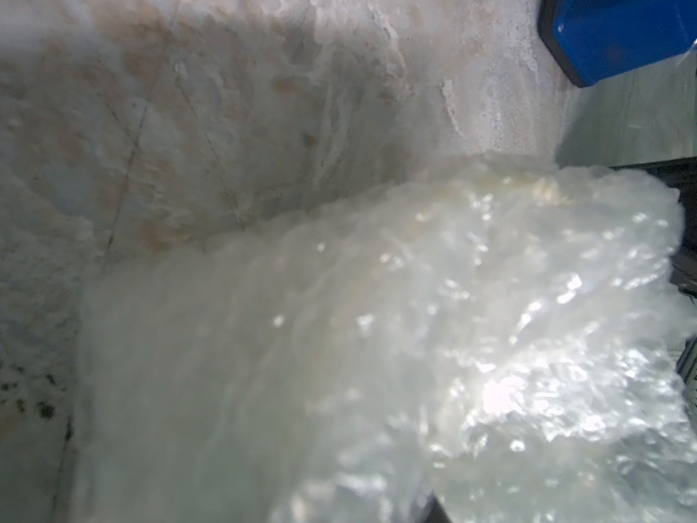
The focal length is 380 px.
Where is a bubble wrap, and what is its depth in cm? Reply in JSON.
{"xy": [515, 259], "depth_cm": 7.5}
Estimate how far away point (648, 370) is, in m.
0.10
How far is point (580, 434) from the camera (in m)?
0.10
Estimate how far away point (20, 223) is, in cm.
8.2
